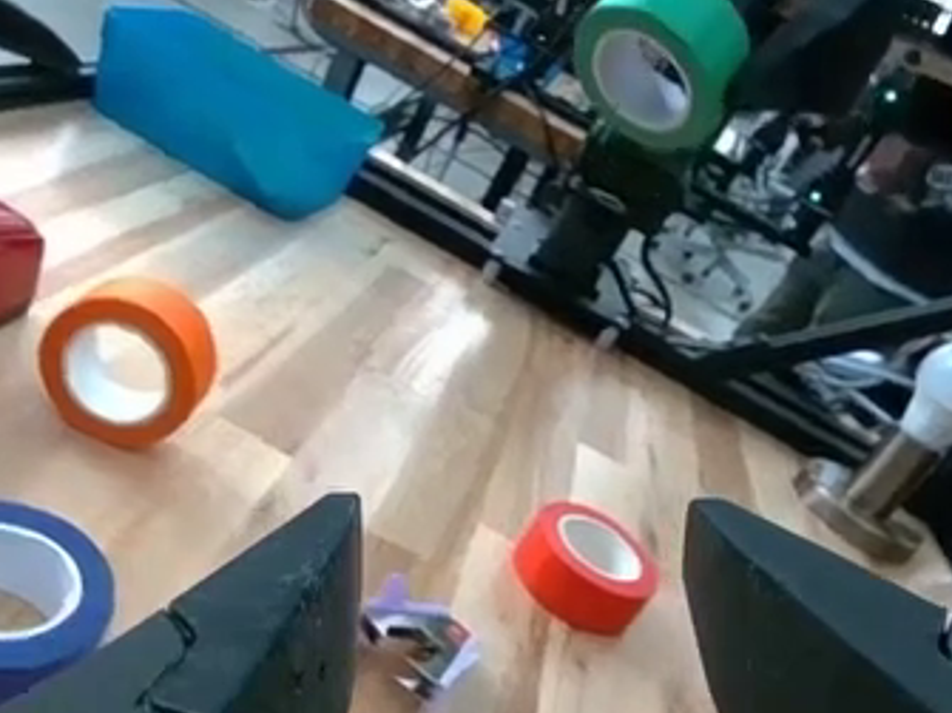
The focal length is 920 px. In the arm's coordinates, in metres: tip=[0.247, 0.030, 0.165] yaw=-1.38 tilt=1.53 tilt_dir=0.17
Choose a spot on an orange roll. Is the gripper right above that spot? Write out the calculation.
Orange roll: pixel (126, 416)
Spot straight below the gripper: below the image
Gap right in the image ≈ -0.081 m
Gap up in the image ≈ 0.234 m
Image right, in the arm's axes = (cos(yaw), sin(yaw)) = (cos(-1.38), sin(-1.38)) = (0.190, -0.982)
Image up, in the arm's axes = (-sin(yaw), cos(yaw)) = (0.982, 0.190)
Move = gap right * image right + gap up * image up = -0.081 * (0.190, -0.982) + 0.234 * (0.982, 0.190) = (0.214, 0.124) m
Goal = tip + move = (0.247, 0.030) + (0.214, 0.124) = (0.461, 0.154) m
Length of the move = sqrt(0.214^2 + 0.124^2) = 0.247 m
Lined up (within 0.02 m)? 0.247 >= 0.02, so no
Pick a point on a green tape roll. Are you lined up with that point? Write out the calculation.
Green tape roll: pixel (660, 32)
Spot straight below the gripper: below the image
Gap right in the image ≈ 0.031 m
Gap up in the image ≈ 0.239 m
Image right, in the arm's axes = (cos(yaw), sin(yaw)) = (cos(-1.38), sin(-1.38)) = (0.190, -0.982)
Image up, in the arm's axes = (-sin(yaw), cos(yaw)) = (0.982, 0.190)
Move = gap right * image right + gap up * image up = 0.031 * (0.190, -0.982) + 0.239 * (0.982, 0.190) = (0.241, 0.015) m
Goal = tip + move = (0.247, 0.030) + (0.241, 0.015) = (0.488, 0.045) m
Length of the move = sqrt(0.241^2 + 0.015^2) = 0.241 m
Lined up (within 0.02 m)? 0.241 >= 0.02, so no
